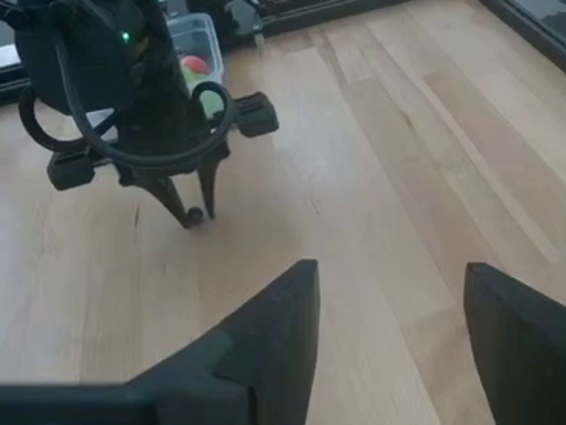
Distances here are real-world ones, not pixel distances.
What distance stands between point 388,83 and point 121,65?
1.139 feet

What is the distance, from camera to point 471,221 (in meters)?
0.414

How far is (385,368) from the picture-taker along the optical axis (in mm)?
344

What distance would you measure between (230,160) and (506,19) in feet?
1.341

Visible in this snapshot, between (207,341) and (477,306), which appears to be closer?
(207,341)

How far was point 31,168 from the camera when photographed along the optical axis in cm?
60.5

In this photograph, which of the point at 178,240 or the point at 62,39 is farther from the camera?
the point at 178,240

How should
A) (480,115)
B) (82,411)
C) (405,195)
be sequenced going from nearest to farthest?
(82,411)
(405,195)
(480,115)

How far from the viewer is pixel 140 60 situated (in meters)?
0.343

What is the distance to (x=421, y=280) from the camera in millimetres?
387

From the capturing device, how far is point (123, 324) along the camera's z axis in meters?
0.423

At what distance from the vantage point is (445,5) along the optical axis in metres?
0.683

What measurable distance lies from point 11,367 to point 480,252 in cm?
38.1

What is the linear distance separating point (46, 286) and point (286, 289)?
1.432ft

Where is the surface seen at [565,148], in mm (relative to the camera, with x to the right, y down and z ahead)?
(272, -62, 448)

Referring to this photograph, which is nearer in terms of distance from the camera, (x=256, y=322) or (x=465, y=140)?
(x=256, y=322)

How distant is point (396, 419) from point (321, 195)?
22.0 centimetres

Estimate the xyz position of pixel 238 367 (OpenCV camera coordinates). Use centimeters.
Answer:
(-0.5, 1.9, 6.4)

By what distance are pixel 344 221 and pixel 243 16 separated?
40.3 centimetres

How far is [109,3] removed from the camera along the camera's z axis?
13.05 inches

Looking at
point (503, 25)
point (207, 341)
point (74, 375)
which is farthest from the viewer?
point (503, 25)

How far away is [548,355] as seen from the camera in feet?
0.217

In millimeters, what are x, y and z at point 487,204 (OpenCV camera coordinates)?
(181, -7, 423)
